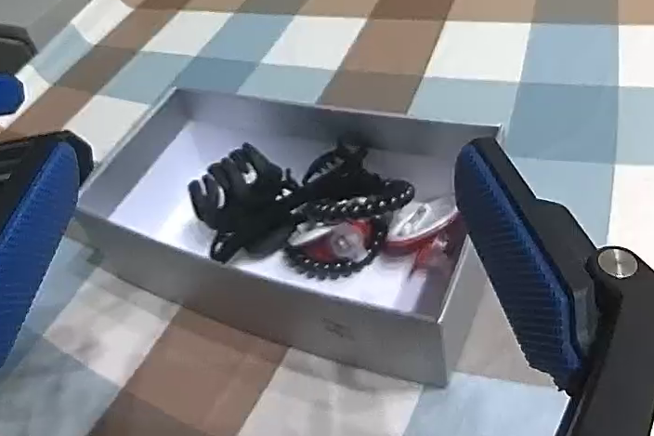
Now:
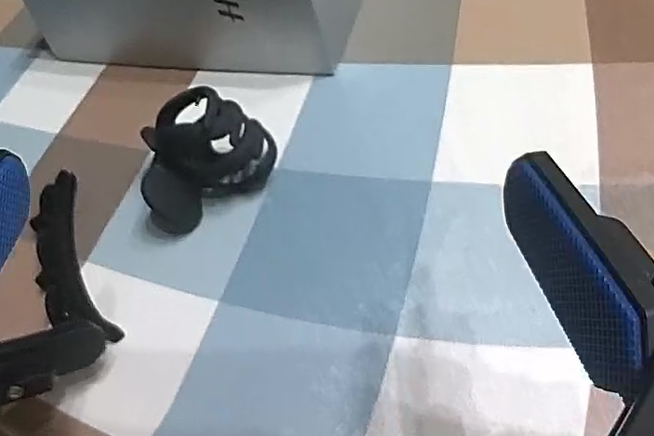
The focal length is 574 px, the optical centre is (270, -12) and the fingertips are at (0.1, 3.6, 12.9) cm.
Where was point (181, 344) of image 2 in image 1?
out of view
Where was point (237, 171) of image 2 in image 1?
out of view
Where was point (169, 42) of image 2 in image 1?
[257, 321]
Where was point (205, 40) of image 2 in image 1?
[302, 332]
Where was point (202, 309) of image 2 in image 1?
out of view
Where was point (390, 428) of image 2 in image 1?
out of view
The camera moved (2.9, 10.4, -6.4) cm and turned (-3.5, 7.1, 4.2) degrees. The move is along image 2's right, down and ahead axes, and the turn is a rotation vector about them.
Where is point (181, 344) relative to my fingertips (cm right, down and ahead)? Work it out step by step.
Match in image 1: out of view, so can't triangulate
Depth by eye ~ 17.0 cm
Right of the camera ~ -3.1 cm
Down from the camera ~ 12.3 cm
Offset = (right, down, depth) - fingertips = (-3.1, 12.3, 17.0) - (0.1, 3.6, 12.9) = (-3.2, 8.7, 4.1) cm
Between the fingers? no
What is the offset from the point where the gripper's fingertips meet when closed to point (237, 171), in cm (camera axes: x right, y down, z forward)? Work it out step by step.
Match in image 1: out of view, so can't triangulate
Depth by eye ~ 21.1 cm
Right of the camera ~ -1.3 cm
Down from the camera ~ 7.0 cm
Offset = (right, down, depth) - fingertips = (-1.3, 7.0, 21.1) - (0.1, 3.6, 12.9) = (-1.4, 3.4, 8.2) cm
Between the fingers? no
